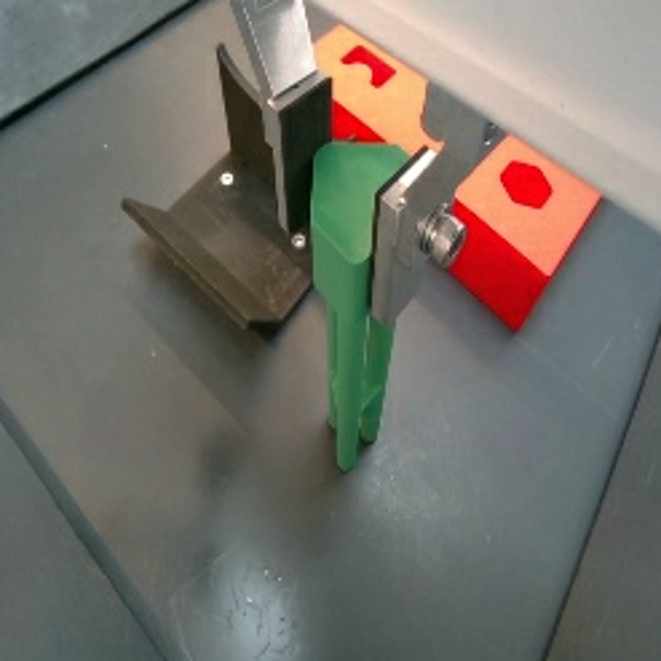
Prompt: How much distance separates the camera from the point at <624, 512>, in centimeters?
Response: roughly 22.9 cm

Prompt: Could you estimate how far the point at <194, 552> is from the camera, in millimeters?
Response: roughly 228 mm

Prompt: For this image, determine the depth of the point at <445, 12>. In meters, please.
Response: roughly 0.075 m

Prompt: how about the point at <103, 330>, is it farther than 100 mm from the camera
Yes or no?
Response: yes

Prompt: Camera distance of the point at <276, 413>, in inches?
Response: roughly 10.4 in

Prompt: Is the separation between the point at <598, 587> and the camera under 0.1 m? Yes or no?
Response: no

